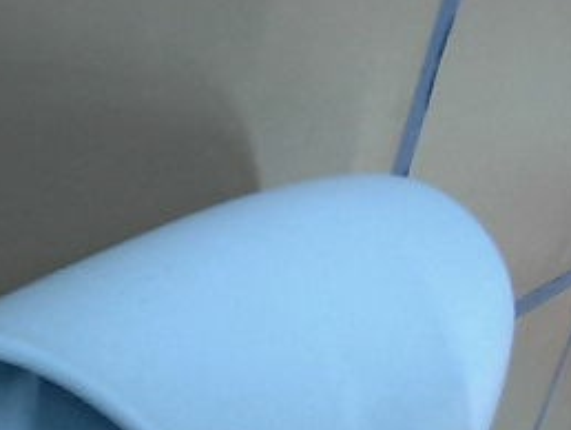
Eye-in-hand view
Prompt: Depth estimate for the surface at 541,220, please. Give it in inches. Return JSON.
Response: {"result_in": 15.2}

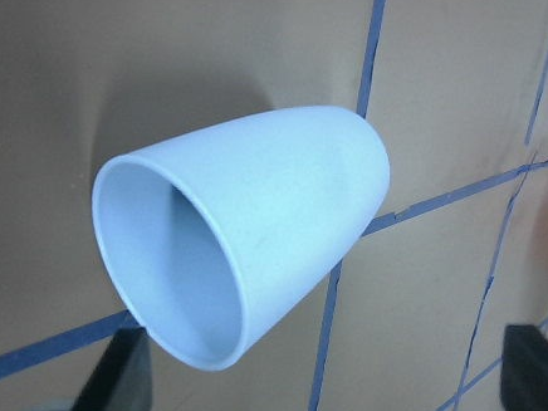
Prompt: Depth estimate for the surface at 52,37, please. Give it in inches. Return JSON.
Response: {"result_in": 7.3}

